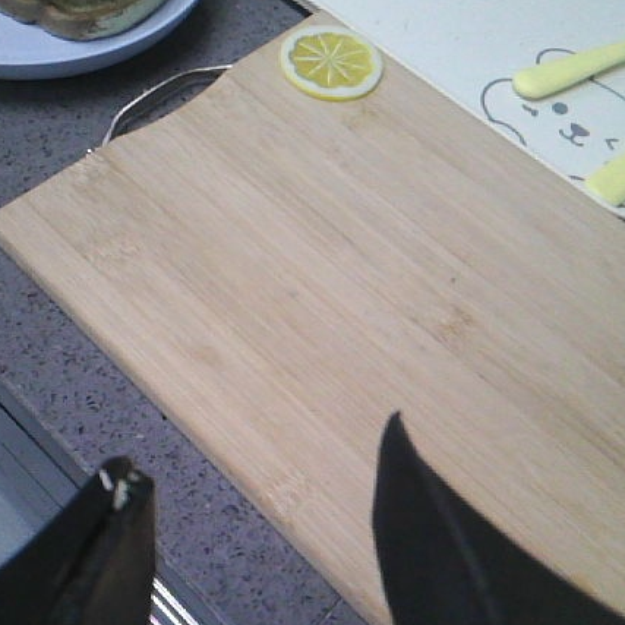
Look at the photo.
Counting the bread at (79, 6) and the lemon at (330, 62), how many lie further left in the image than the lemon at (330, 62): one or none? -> One.
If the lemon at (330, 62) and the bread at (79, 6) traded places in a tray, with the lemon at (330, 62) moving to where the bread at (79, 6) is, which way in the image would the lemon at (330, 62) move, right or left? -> Left.
